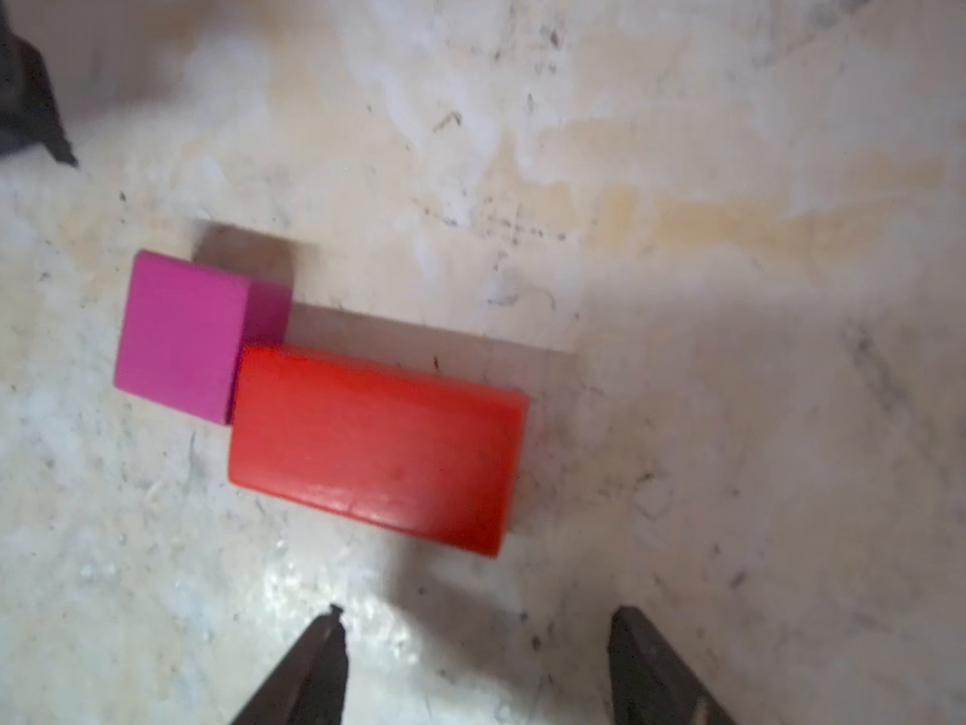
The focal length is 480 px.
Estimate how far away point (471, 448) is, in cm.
9.1
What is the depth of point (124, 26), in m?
0.124
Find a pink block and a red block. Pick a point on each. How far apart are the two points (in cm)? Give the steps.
Pink block: pixel (198, 312), depth ~ 10.4 cm
Red block: pixel (374, 443), depth ~ 9.6 cm
Offset in the image plane ~ 4.8 cm
Depth offset = 10.4 - 9.6 = 0.8 cm
Straight-line distance = sqrt(offset in the image plane**2 + depth offset**2) = sqrt(4.8**2 + 0.8**2) = 4.9 cm
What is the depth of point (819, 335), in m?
0.091
